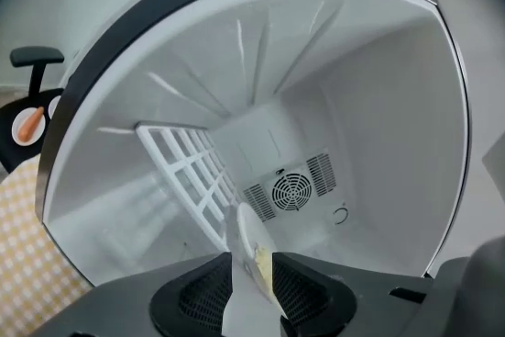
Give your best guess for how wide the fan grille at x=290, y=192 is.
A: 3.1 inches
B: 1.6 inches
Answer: A: 3.1 inches
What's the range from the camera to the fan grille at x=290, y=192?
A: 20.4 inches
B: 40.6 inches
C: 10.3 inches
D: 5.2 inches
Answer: C: 10.3 inches
